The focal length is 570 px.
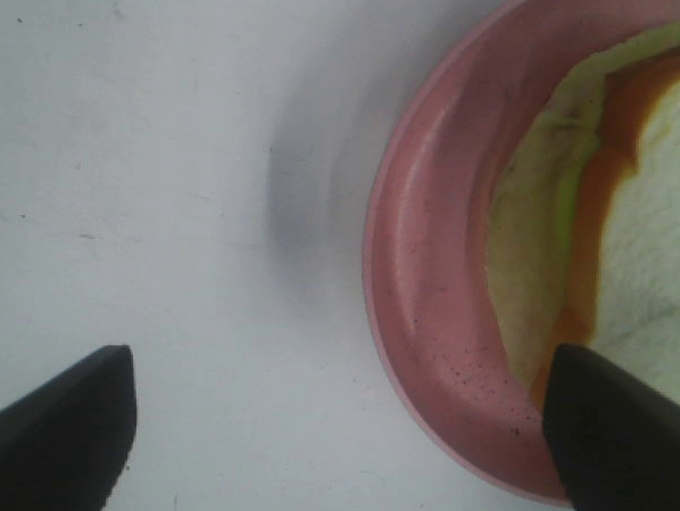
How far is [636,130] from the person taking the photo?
172 millimetres

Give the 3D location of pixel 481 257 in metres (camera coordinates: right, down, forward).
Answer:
(0.055, 0.001, 0.221)

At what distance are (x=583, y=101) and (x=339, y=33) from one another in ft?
0.287

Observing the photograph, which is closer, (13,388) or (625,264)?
(625,264)

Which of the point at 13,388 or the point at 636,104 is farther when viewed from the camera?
the point at 13,388

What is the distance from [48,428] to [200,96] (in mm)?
142

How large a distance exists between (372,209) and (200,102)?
72mm

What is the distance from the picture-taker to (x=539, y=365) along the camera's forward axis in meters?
0.206

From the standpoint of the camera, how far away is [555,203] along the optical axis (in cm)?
19.4

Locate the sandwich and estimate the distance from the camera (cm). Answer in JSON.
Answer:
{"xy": [662, 192], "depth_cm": 17.7}

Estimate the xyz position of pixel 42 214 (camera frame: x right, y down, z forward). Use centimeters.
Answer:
(-10.6, -1.5, 20.5)

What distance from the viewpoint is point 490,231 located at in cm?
21.3

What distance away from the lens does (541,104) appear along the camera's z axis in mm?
204

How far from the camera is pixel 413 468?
250 millimetres

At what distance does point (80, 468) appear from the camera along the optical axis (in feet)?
0.317

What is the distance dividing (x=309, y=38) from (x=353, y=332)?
0.114 m

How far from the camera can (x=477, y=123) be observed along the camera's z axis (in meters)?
0.208

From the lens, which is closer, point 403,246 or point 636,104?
point 636,104

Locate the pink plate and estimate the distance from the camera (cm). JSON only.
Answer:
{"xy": [429, 272], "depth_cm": 22.1}
